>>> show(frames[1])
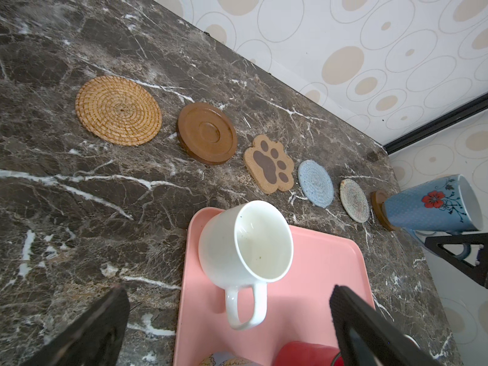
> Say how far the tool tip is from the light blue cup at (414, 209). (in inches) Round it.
16
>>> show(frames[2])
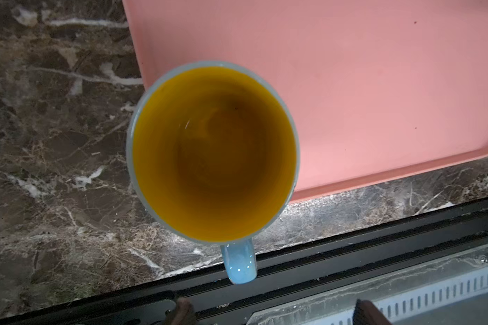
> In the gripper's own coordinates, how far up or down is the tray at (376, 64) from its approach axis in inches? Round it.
up: 3
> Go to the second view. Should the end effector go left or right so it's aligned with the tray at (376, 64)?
right
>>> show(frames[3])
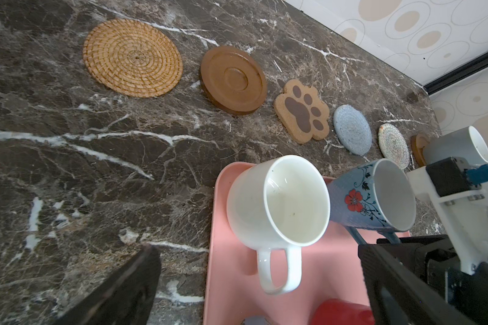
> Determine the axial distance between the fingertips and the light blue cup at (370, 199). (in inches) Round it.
5
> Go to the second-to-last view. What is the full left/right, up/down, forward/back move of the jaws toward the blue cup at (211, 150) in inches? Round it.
left: 2, up: 1, forward: 6
